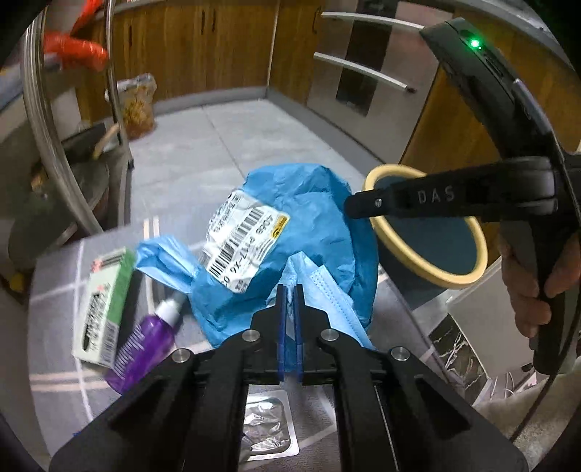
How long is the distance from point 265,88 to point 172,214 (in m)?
1.37

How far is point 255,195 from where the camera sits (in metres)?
0.18

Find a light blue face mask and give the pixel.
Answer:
(329, 309)

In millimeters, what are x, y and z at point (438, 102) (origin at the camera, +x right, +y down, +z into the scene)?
(420, -378, 430)

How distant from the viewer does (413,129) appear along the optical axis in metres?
0.55

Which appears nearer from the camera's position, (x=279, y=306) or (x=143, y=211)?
(x=279, y=306)

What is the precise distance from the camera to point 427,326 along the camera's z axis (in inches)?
18.11

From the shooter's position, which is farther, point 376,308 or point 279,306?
point 376,308

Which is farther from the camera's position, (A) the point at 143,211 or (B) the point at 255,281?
(A) the point at 143,211

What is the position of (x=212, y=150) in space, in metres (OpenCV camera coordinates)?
(-0.303, -0.353, 0.817)

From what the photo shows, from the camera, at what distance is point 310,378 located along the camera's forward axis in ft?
0.21

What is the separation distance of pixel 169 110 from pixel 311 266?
141.0 centimetres

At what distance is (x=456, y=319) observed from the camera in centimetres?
46.9

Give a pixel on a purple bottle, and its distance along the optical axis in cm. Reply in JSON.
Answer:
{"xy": [145, 349], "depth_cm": 15.0}

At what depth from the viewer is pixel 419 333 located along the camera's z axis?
212mm

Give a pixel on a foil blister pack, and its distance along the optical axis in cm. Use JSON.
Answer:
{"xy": [267, 428], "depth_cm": 14.0}

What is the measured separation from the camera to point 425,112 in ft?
1.59

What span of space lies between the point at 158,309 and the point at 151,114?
1110 mm

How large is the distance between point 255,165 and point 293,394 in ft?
2.43

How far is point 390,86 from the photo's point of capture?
54.7 centimetres
